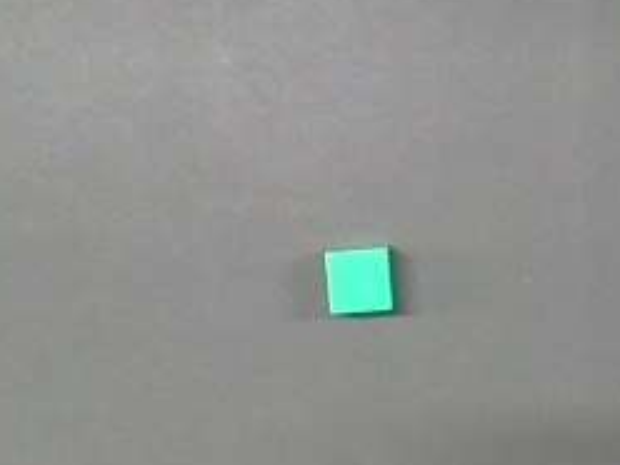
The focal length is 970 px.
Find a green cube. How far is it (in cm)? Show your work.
Location: (358, 286)
Opposite edges: (325, 284), (390, 278)
Apparent span = √((390 - 325)² + (284 - 278)²) = 65 px
Physical span ≈ 3.8 cm
Depth = focal length · physical span / apparent span = 970 · 3.8 / 65 = 56.7 cm
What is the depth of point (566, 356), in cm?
58.9
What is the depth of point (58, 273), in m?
0.585
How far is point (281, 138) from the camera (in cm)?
57.0
